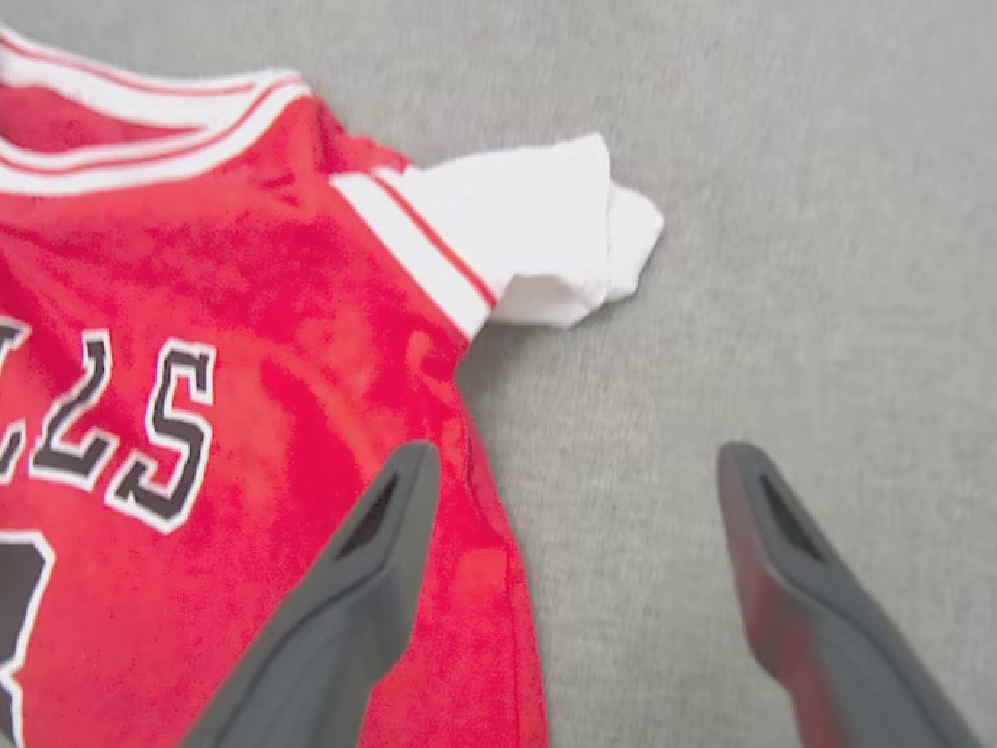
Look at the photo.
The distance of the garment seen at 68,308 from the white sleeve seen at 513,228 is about 16cm.
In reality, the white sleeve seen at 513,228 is 6cm wide.
